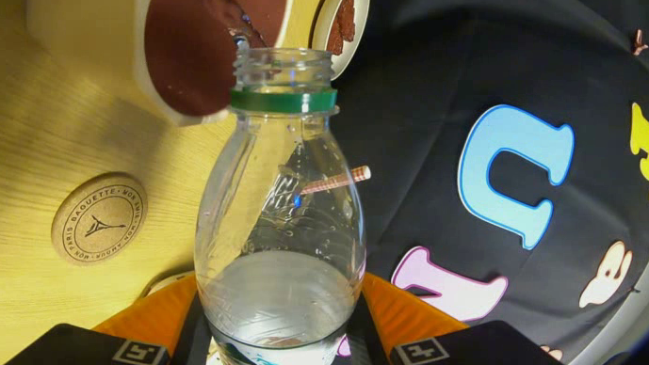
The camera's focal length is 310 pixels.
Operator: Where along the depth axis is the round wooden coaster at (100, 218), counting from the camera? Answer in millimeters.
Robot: Estimated at 207 mm.
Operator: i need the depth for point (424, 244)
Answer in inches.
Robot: I'd say 23.1 in.
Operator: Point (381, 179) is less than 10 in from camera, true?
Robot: no
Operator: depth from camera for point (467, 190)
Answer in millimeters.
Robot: Somewhere near 583 mm.
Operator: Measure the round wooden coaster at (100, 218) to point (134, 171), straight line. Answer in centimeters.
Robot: Looks like 5.7 cm.
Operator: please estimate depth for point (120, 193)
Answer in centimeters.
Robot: 21.8 cm, roughly.
